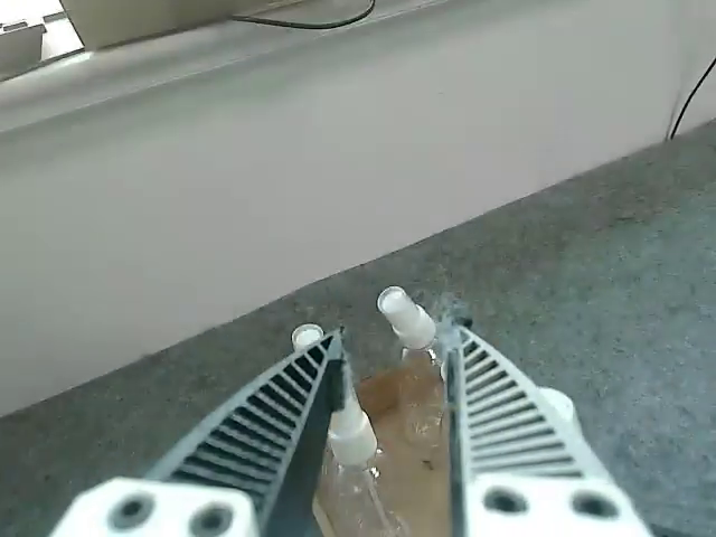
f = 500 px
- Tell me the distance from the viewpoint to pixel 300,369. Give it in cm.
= 11.1
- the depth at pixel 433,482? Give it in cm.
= 34.7
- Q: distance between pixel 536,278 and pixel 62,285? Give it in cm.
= 42.0
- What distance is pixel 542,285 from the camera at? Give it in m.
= 0.480
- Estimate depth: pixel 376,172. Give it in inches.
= 19.4
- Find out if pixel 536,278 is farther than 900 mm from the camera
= no
